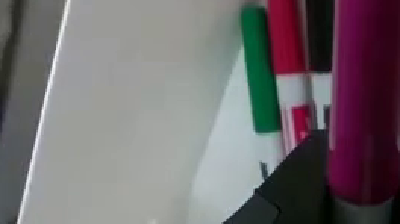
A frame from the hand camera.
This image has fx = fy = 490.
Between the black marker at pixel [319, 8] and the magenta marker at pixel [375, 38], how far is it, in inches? 4 in.
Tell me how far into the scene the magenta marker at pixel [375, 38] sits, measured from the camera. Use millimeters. 60 mm.
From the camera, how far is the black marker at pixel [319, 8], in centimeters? 16 cm.
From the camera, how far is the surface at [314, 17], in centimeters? 17 cm.
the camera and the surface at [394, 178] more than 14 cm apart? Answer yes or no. No.
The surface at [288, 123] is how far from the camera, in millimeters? 177 mm.
